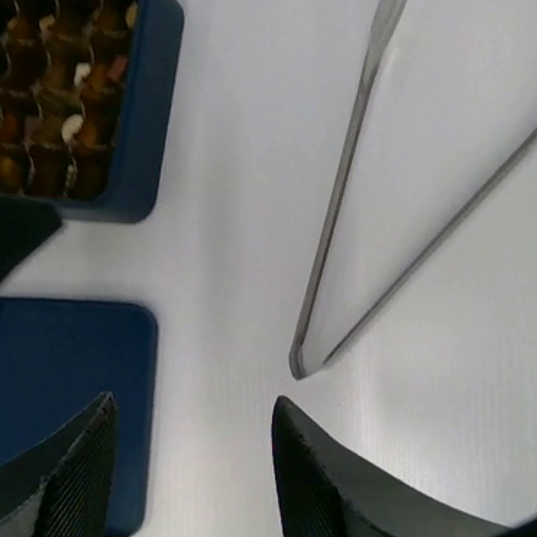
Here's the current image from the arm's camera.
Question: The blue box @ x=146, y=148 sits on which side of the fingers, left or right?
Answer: left

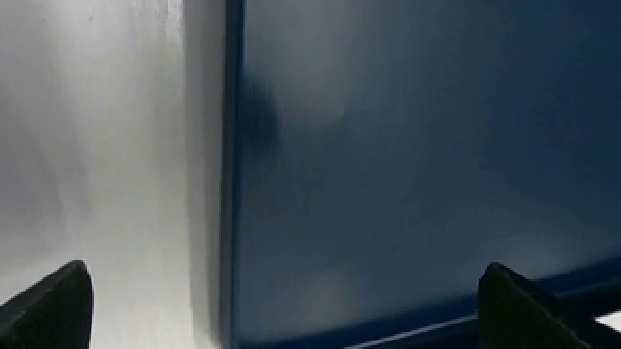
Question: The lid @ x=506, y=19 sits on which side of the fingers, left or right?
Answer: right

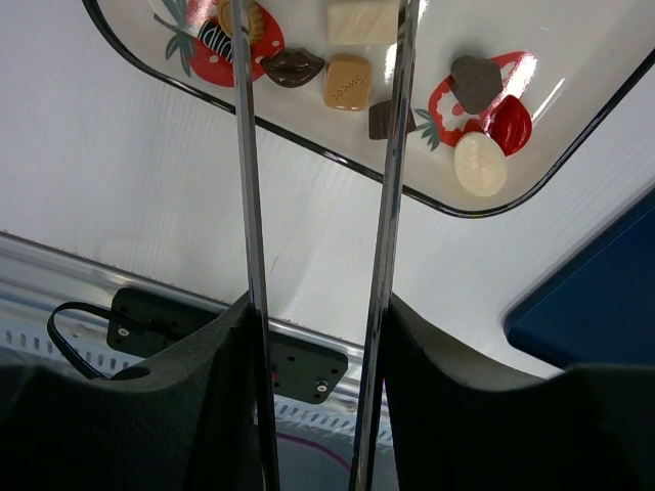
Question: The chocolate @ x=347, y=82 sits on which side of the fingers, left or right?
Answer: right

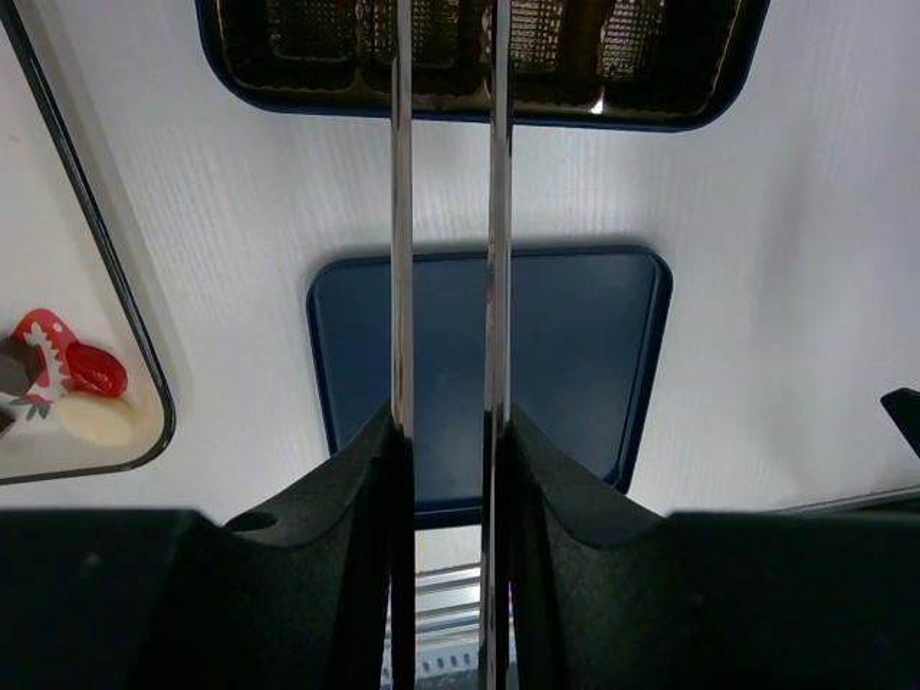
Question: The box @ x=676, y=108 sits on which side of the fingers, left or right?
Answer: right

